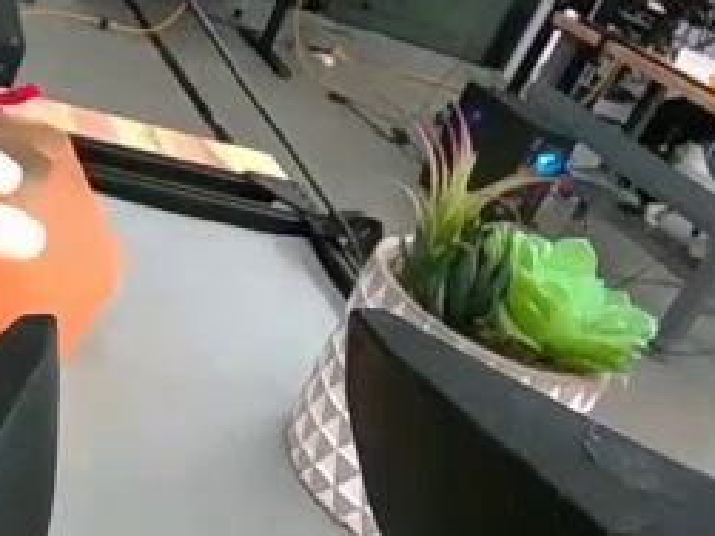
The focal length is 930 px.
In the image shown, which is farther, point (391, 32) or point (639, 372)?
point (391, 32)

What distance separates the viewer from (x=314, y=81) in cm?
444.8

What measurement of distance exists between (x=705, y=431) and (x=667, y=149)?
118.2 cm

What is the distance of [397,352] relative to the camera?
9.7 centimetres

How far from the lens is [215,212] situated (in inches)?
29.33

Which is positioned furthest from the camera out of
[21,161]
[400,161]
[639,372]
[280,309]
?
[400,161]

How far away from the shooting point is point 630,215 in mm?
3830

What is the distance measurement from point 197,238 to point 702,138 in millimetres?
3156

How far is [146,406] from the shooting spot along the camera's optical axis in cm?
49.9

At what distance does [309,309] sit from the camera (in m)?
0.687

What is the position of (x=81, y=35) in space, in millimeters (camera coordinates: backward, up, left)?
(-3512, 921, 1085)

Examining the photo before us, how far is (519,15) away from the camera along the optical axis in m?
5.064

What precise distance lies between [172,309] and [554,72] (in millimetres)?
3466

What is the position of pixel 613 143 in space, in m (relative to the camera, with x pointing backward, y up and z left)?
(-3.514, 0.441, -0.864)

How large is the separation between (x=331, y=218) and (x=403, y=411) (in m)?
0.707

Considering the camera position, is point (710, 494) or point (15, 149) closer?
point (710, 494)

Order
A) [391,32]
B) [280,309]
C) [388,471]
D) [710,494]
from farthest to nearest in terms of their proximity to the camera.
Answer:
[391,32] → [280,309] → [388,471] → [710,494]

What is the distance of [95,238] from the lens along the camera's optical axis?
49.2 centimetres

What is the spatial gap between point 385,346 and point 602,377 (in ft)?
1.275

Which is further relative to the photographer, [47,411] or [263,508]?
[263,508]

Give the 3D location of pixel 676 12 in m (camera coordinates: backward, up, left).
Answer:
(-3.687, 0.940, -1.132)

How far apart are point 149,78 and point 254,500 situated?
313.6cm

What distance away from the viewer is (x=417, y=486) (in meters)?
0.092
